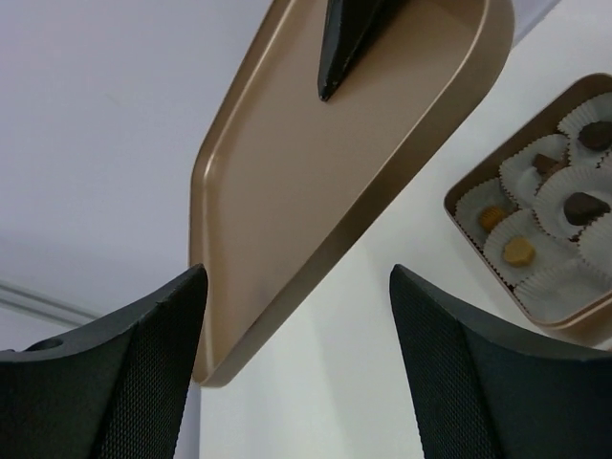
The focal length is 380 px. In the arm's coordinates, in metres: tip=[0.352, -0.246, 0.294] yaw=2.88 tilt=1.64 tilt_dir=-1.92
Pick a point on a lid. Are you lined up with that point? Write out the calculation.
Lid: pixel (296, 171)
Spot straight below the gripper: (562, 430)
Gap right in the picture ≈ 0.010 m (as if seen from straight overhead; perspective puts the point's pixel left of the landing spot)
Gap up in the picture ≈ 0.051 m
Picture right, in the arm's axes = (cos(yaw), sin(yaw)) = (cos(2.88), sin(2.88)) = (-0.966, 0.259)
Picture up, in the arm's axes = (-sin(yaw), cos(yaw)) = (-0.259, -0.966)
Move = gap right × picture right + gap up × picture up = 0.010 × (-0.966, 0.259) + 0.051 × (-0.259, -0.966) = (-0.023, -0.047) m
New position = tip + move = (0.352, -0.246) + (-0.023, -0.047) = (0.329, -0.293) m
Distance to move = √((-0.023)² + (-0.047)²) = 0.052 m
Lined up (within 0.02 m)? 0.052 ≥ 0.02, so no
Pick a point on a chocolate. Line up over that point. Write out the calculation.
Chocolate: pixel (596, 134)
Spot straight below the gripper: (562, 430)
Gap right in the picture ≈ 0.146 m
Gap up in the picture ≈ 0.212 m
Picture right, in the arm's axes = (cos(yaw), sin(yaw)) = (cos(2.88), sin(2.88)) = (-0.966, 0.259)
Picture up, in the arm's axes = (-sin(yaw), cos(yaw)) = (-0.259, -0.966)
Move = gap right × picture right + gap up × picture up = 0.146 × (-0.966, 0.259) + 0.212 × (-0.259, -0.966) = (-0.196, -0.167) m
New position = tip + move = (0.352, -0.246) + (-0.196, -0.167) = (0.156, -0.413) m
Distance to move = √((-0.196)² + (-0.167)²) = 0.257 m
Lined up before moving (within 0.02 m)? 0.257 ≥ 0.02, so no
